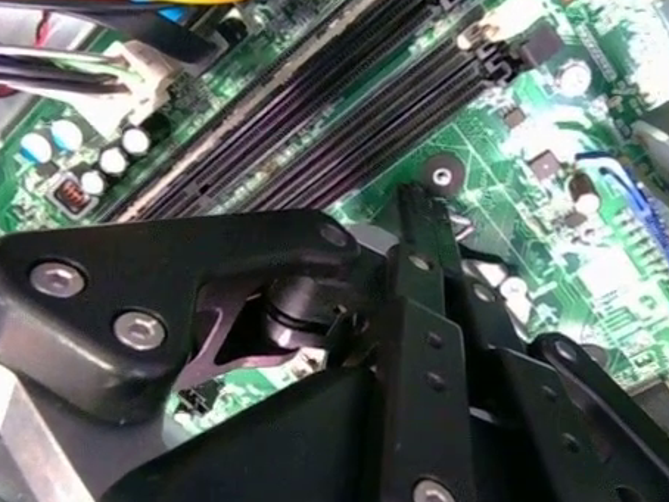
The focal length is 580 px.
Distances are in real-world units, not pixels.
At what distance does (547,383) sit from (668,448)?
0.083ft

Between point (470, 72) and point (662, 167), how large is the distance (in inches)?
1.81

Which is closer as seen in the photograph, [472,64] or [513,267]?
[472,64]

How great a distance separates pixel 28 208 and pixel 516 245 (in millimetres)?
139

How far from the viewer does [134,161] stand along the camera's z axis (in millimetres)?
153

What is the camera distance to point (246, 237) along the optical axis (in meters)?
0.104

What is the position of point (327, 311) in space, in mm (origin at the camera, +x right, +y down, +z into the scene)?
(-1, 13, 121)

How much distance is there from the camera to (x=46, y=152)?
15.3cm

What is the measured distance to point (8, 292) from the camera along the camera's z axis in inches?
2.84

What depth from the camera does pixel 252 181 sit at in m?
0.158

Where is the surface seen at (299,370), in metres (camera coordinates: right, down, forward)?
(-0.011, 0.038, 0.185)

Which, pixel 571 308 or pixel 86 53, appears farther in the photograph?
pixel 571 308

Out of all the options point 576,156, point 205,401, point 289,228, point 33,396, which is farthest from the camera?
point 205,401

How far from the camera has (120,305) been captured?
0.078m

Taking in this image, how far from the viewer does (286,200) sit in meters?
0.156

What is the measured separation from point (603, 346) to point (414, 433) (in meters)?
0.120

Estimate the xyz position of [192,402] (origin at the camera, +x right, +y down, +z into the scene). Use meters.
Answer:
(-0.045, 0.049, 0.187)

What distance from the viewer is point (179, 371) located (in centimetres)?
7.6

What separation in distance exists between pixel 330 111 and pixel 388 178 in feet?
0.077

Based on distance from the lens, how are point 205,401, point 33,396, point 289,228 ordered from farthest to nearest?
point 205,401
point 289,228
point 33,396

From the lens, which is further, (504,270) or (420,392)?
(504,270)

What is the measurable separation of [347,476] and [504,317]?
63mm

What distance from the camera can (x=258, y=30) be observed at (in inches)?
5.52
